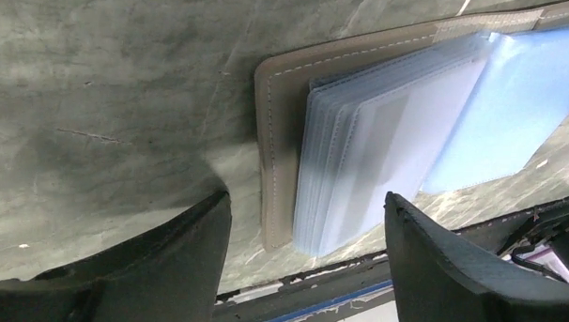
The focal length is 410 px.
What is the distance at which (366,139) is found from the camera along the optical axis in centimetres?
12.0

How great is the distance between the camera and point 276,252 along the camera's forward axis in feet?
0.688

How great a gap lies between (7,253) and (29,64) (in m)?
0.074

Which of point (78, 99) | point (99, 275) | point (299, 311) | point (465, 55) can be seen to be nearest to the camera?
point (99, 275)

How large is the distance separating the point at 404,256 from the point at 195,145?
0.069m

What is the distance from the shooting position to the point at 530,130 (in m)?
0.176

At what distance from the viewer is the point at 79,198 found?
0.413 feet

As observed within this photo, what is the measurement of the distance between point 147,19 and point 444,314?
8.5 cm

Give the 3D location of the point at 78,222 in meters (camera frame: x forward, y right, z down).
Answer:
(0.134, -0.065, 0.019)

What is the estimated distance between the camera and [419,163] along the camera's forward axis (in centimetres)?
15.9

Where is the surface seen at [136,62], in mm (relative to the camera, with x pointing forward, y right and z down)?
(97, -34, -23)

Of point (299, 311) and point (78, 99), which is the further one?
point (299, 311)

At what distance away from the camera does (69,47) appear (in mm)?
89

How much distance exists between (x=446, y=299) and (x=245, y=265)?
0.482 ft

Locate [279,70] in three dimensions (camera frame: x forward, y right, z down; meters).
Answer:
(0.107, -0.001, -0.024)

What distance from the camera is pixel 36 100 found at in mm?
96

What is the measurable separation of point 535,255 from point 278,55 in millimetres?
502

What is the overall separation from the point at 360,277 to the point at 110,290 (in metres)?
0.257

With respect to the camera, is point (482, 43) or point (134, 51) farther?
point (482, 43)

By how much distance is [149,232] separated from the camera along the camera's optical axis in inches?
4.12

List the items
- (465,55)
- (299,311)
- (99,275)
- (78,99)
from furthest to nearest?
(299,311), (465,55), (78,99), (99,275)

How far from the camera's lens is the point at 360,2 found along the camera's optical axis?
0.106 m

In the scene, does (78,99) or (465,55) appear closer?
(78,99)
